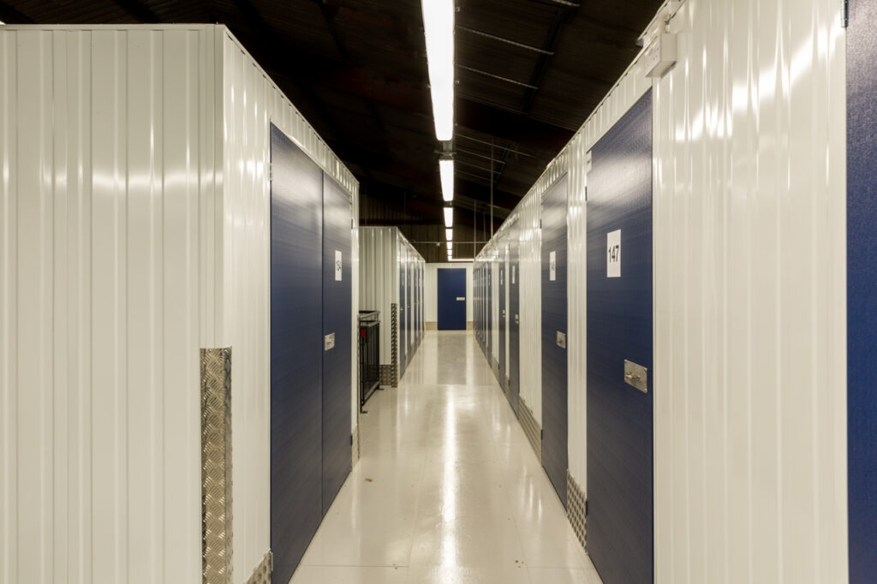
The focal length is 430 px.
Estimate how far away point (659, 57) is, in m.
1.731
